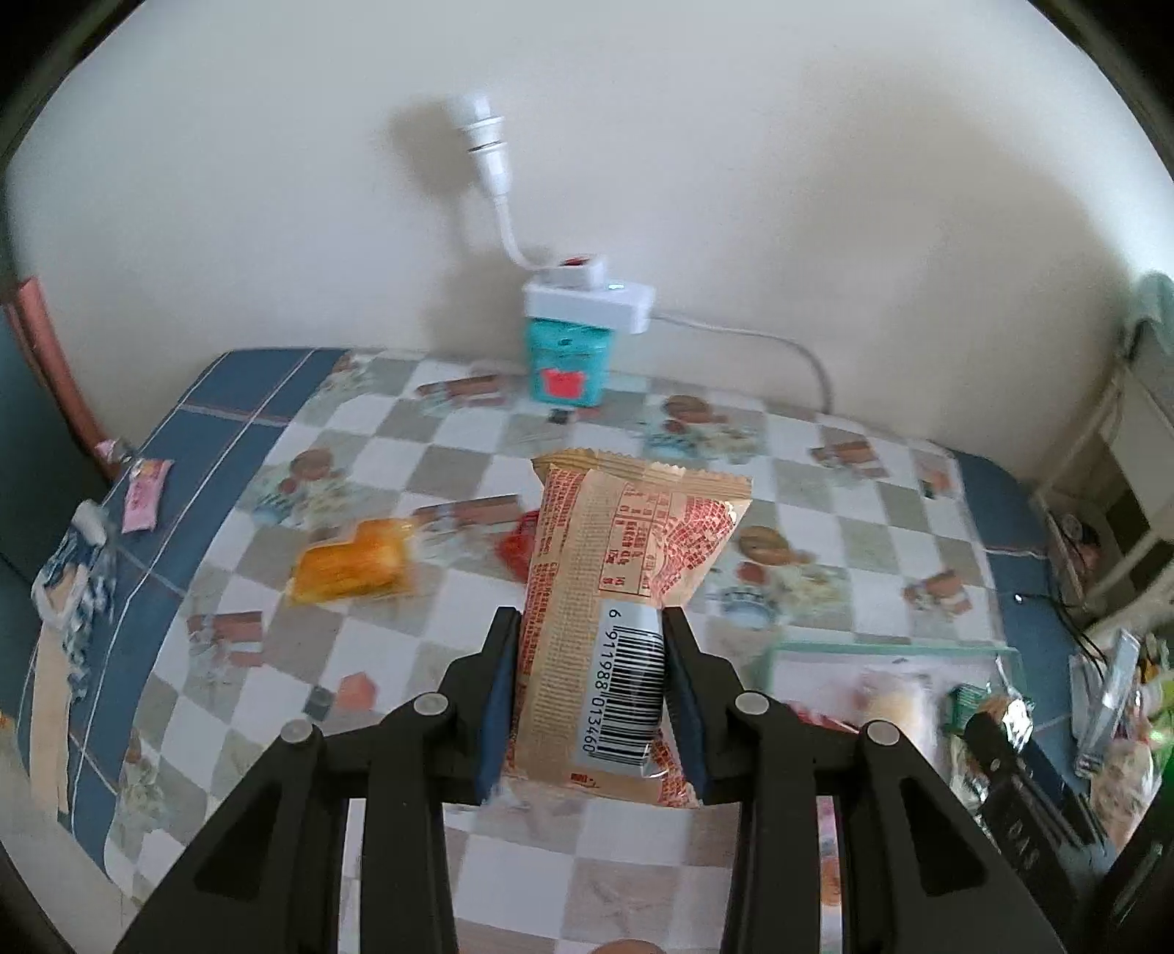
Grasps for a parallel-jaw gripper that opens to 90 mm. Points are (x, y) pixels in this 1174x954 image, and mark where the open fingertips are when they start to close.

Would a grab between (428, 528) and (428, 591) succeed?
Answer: No

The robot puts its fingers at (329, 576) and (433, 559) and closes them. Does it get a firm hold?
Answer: No

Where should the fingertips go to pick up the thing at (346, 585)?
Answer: [[404, 608], [408, 521]]

